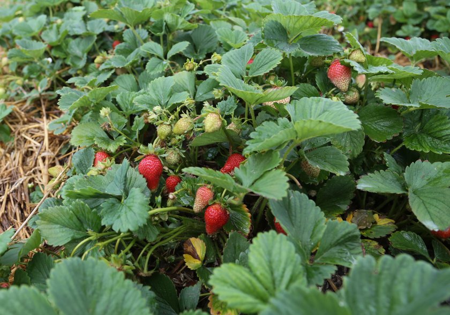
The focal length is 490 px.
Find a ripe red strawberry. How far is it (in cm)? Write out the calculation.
Pixel: (151, 170)
Edge pixels: (149, 154), (154, 190)
Apparent span = √((154 − 149)² + (190 − 154)²) = 36 px
Physical span ≈ 4.3 cm
Distance from the camera = focal length × physical span ÷ apparent span = 490 × 4.3 ÷ 36 = 58.5 cm
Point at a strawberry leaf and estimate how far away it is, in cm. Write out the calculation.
Pixel: (67, 223)
Edge pixels: (37, 227), (99, 217)
Apparent span = √((99 − 37)² + (227 − 217)²) = 63 px
Physical span ≈ 6.9 cm
Distance from the camera = focal length × physical span ÷ apparent span = 490 × 6.9 ÷ 63 = 53.7 cm
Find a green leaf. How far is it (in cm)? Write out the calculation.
Pixel: (321, 117)
Edge pixels: (289, 114), (359, 120)
Apparent span = √((359 − 289)² + (120 − 114)²) = 70 px
Physical span ≈ 7.0 cm
Distance from the camera = focal length × physical span ÷ apparent span = 490 × 7.0 ÷ 70 = 49.0 cm
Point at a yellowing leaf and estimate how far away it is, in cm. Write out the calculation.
Pixel: (194, 253)
Edge pixels: (193, 269), (195, 238)
Apparent span = √((195 − 193)² + (269 − 238)²) = 31 px
Physical span ≈ 3.6 cm
Distance from the camera = focal length × physical span ÷ apparent span = 490 × 3.6 ÷ 31 = 56.9 cm
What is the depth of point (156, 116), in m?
0.592
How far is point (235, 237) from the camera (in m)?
0.530
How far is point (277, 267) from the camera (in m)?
0.429
